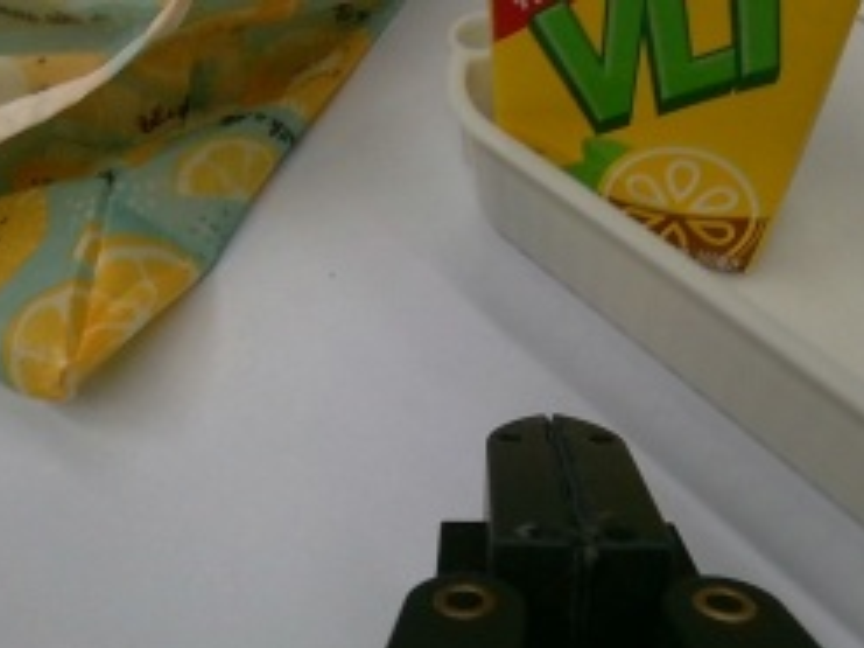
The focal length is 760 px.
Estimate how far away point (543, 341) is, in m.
0.183
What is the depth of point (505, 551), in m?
0.074
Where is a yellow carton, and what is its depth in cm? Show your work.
Pixel: (659, 92)
Edges: (512, 134), (806, 134)
Apparent size = 806 - 512 = 294 px
Physical size ≈ 5.9 cm
Depth = focal length * physical size / apparent size = 760 * 5.9 / 294 = 15.3 cm
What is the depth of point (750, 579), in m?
0.154
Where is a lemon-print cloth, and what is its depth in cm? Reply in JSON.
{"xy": [15, 113], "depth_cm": 16.2}
